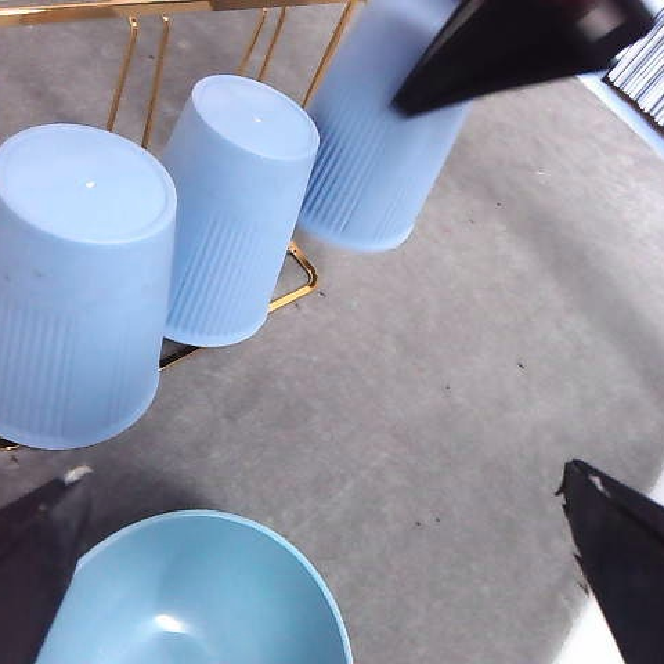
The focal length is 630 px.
Based on the wrist camera, what up or down move of the end effector aligns it with the bowl at pixel (201, 595)? Answer in millimetres. Answer in JSON. Use signs: + is up.
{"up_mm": -134}
For alignment with the bowl at pixel (201, 595), what lateral step should the arm take? Answer in millimetres. Answer in JSON. Count right as positive.
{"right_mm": -57}
Tell me how far into the scene the bowl at pixel (201, 595) sits, measured from the camera. Answer in millimetres. Answer in JSON.
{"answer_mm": 277}
